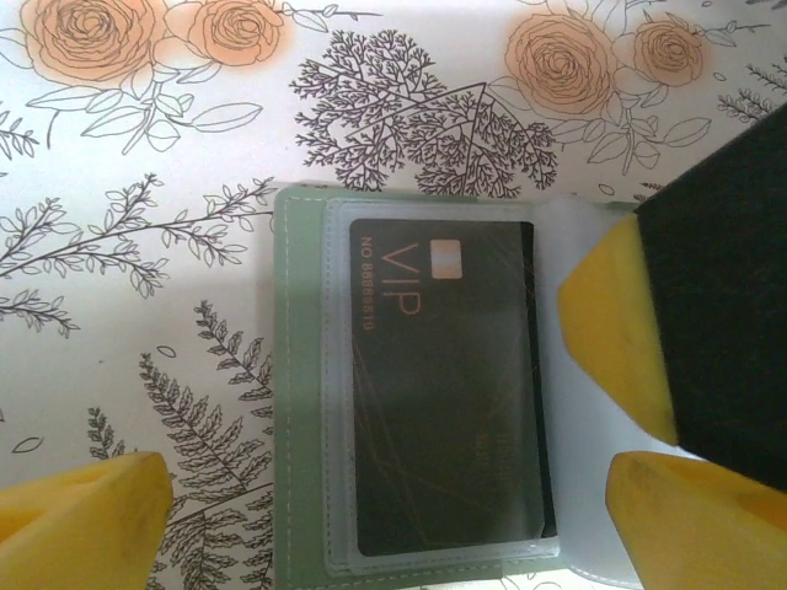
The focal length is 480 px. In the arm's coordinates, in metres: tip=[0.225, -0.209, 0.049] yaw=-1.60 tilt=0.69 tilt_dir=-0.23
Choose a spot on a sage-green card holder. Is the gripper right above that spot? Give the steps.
Sage-green card holder: at (424, 455)
Going straight down, the gripper lands at: (387, 456)
Offset right in the picture ≈ 0.009 m
Offset up in the picture ≈ 0.000 m
Picture right, in the arm's axes = (cos(yaw), sin(yaw)) = (cos(-1.60), sin(-1.60)) = (-0.029, -1.000)
Picture up, in the arm's axes = (-sin(yaw), cos(yaw)) = (1.000, -0.029)
Move = offset right × picture right + offset up × picture up = 0.009 × (-0.029, -1.000) + 0.000 × (1.000, -0.029) = (0.000, -0.009) m
Goal = tip + move = (0.225, -0.209) + (0.000, -0.009) = (0.225, -0.218) m
Distance to move = √(0.000² + (-0.009)²) = 0.009 m
Lined up (within 0.02 m)? 0.009 < 0.02, so yes
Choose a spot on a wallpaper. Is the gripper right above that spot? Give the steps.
Wallpaper: at (160, 119)
Going straight down, the gripper lands at: (387, 456)
Offset right in the picture ≈ -0.066 m
Offset up in the picture ≈ 0.094 m
Picture right, in the arm's axes = (cos(yaw), sin(yaw)) = (cos(-1.60), sin(-1.60)) = (-0.029, -1.000)
Picture up, in the arm's axes = (-sin(yaw), cos(yaw)) = (1.000, -0.029)
Move = offset right × picture right + offset up × picture up = -0.066 × (-0.029, -1.000) + 0.094 × (1.000, -0.029) = (0.096, 0.063) m
Goal = tip + move = (0.225, -0.209) + (0.096, 0.063) = (0.321, -0.146) m
Distance to move = √(0.096² + 0.063²) = 0.115 m
Lined up (within 0.02 m)? 0.115 ≥ 0.02, so no
